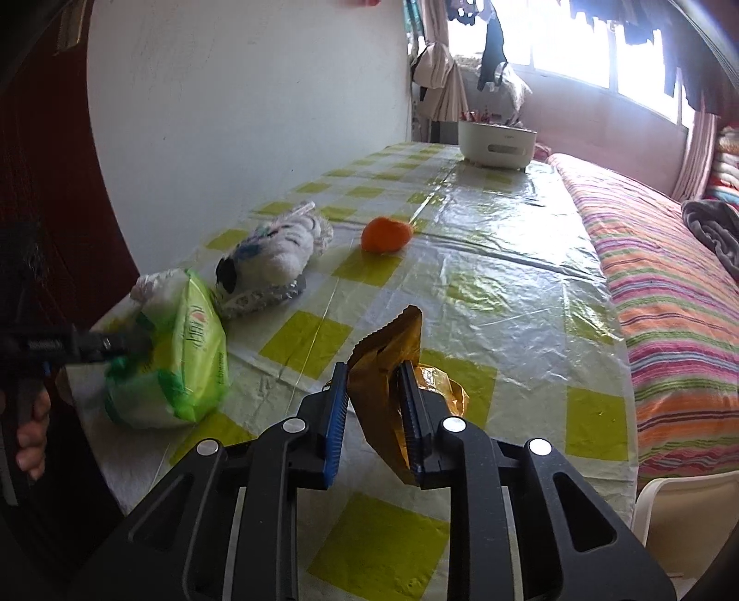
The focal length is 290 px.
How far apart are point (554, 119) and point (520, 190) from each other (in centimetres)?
216.5

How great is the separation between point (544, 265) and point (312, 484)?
32.0 cm

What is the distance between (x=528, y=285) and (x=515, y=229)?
13.6 cm

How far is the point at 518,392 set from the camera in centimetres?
16.7

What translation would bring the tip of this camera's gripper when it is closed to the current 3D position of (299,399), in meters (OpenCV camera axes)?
(-0.047, 0.026, 0.046)

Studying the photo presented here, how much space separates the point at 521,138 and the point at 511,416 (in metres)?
0.694

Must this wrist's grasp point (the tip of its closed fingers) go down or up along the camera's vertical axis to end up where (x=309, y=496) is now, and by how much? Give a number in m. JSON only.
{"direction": "down", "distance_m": 0.067}

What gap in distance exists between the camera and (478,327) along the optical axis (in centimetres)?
21.7

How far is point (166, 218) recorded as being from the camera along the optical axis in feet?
1.573

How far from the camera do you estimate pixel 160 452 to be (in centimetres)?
13.5

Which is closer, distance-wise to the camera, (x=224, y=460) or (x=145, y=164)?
(x=224, y=460)

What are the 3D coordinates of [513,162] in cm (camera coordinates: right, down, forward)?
(36.9, -36.5, 60.3)

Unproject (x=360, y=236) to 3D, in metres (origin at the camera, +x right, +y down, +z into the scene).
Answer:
(-0.013, -0.084, 0.348)

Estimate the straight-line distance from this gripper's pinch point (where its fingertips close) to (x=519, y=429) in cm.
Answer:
10.1

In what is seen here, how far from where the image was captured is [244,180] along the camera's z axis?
24.97 inches

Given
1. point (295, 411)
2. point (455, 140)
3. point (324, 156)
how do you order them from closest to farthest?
point (295, 411)
point (324, 156)
point (455, 140)

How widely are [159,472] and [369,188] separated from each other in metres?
0.518

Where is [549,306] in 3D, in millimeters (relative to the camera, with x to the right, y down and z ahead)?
(168, 3, 230)

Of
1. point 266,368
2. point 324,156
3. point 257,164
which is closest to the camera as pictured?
point 266,368

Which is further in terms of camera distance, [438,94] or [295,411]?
[438,94]

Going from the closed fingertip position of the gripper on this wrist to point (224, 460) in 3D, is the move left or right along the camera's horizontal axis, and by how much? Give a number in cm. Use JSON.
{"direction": "left", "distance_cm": 4.3}

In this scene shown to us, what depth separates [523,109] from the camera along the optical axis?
174.2 centimetres

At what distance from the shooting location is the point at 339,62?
746mm

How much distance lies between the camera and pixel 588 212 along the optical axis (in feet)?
1.542

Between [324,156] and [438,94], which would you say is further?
[438,94]

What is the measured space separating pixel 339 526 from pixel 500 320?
19.3 cm

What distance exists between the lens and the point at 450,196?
0.456m
